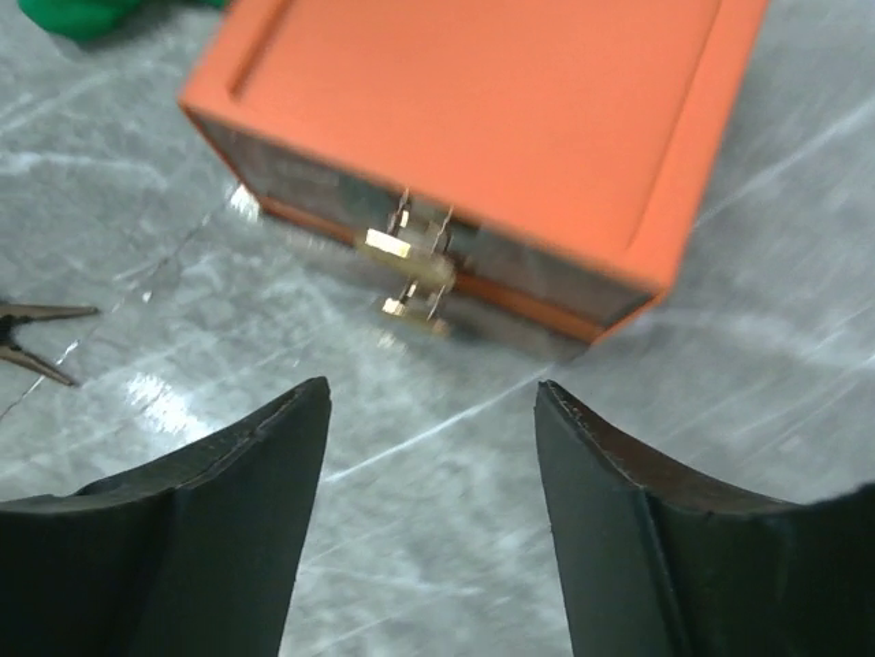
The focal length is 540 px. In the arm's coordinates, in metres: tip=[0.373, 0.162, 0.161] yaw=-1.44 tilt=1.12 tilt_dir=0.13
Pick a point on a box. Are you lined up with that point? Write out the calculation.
Box: pixel (509, 153)
Where the gripper would land if it went straight down: (442, 426)
Offset right in the image ≈ 0.024 m
Offset up in the image ≈ 0.074 m
Image right, in the arm's axes = (cos(yaw), sin(yaw)) = (cos(-1.44), sin(-1.44)) = (0.130, -0.991)
Image up, in the arm's axes = (-sin(yaw), cos(yaw)) = (0.991, 0.130)
Move = offset right × image right + offset up × image up = 0.024 × (0.130, -0.991) + 0.074 × (0.991, 0.130) = (0.076, -0.014) m
New position = tip + move = (0.373, 0.162) + (0.076, -0.014) = (0.449, 0.148) m
Distance to move = √(0.076² + (-0.014)²) = 0.077 m
Lined up (within 0.02 m)? 0.077 ≥ 0.02, so no
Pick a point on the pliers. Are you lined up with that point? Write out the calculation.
Pliers: pixel (37, 366)
Where the gripper would land if it went straight down: (442, 426)
Offset right in the image ≈ -0.224 m
Offset up in the image ≈ 0.031 m
Image right, in the arm's axes = (cos(yaw), sin(yaw)) = (cos(-1.44), sin(-1.44)) = (0.130, -0.991)
Image up, in the arm's axes = (-sin(yaw), cos(yaw)) = (0.991, 0.130)
Move = offset right × image right + offset up × image up = -0.224 × (0.130, -0.991) + 0.031 × (0.991, 0.130) = (0.002, 0.226) m
New position = tip + move = (0.373, 0.162) + (0.002, 0.226) = (0.375, 0.388) m
Distance to move = √(0.002² + 0.226²) = 0.226 m
Lined up (within 0.02 m)? 0.226 ≥ 0.02, so no
